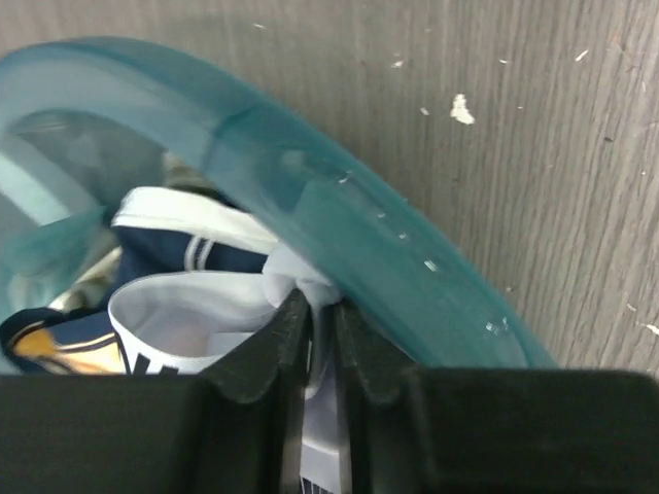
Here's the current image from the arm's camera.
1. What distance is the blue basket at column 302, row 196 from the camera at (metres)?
0.10 m
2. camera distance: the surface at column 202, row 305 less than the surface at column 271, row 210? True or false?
False
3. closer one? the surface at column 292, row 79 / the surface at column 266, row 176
The surface at column 266, row 176
